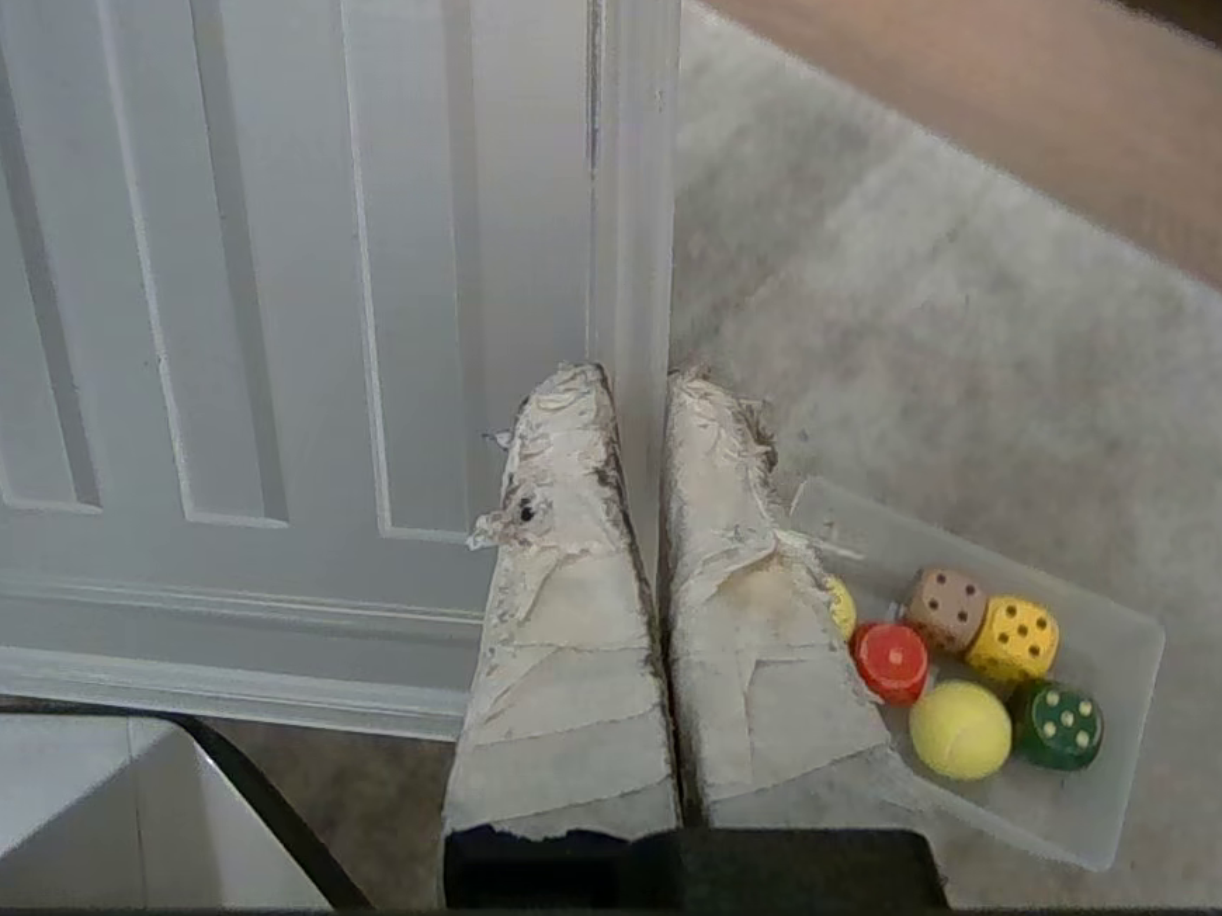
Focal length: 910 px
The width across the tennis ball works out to 66 mm.
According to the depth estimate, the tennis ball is 621 mm from the camera.
